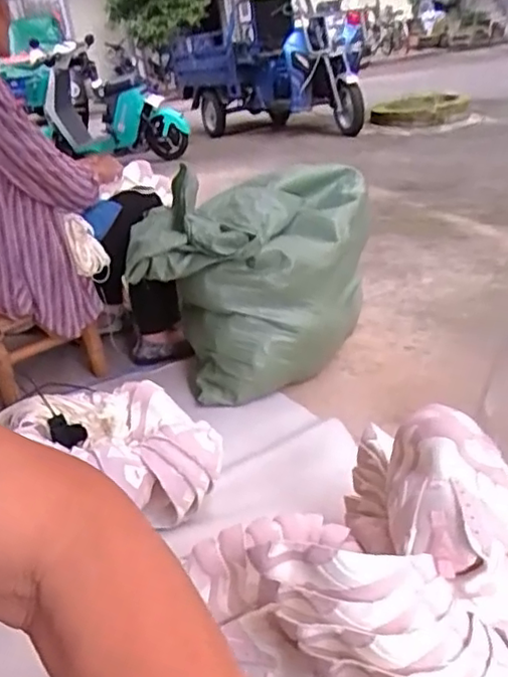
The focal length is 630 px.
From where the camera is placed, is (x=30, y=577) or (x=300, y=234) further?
(x=300, y=234)

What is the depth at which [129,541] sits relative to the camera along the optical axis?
26.3cm

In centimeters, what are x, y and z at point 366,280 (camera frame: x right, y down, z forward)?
(39.8, -19.5, 233.1)

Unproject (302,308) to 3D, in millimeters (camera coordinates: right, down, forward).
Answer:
(108, -62, 1478)

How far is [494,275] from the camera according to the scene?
2.31 metres

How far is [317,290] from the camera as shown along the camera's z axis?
4.829 feet

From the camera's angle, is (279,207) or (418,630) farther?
(279,207)

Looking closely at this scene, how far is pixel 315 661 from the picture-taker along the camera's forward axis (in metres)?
0.65

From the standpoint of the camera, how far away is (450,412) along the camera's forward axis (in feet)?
2.79

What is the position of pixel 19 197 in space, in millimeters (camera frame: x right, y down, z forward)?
(-525, -306, 1430)

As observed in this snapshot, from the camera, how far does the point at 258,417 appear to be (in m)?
1.48

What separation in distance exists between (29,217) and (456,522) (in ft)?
3.74

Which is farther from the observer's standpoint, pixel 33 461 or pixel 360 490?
pixel 360 490

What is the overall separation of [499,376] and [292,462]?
42.1cm

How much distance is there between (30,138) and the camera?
137.6cm

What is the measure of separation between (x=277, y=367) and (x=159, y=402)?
1.193 ft

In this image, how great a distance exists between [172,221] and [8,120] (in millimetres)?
402

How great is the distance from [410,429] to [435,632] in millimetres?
286

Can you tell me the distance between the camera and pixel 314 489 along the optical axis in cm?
112.9

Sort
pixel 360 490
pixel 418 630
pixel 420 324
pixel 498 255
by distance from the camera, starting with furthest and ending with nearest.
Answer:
1. pixel 498 255
2. pixel 420 324
3. pixel 360 490
4. pixel 418 630

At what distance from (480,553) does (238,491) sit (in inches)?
20.34

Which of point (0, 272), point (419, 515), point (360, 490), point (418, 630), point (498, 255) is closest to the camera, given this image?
point (418, 630)

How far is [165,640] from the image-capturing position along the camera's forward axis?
0.24 metres
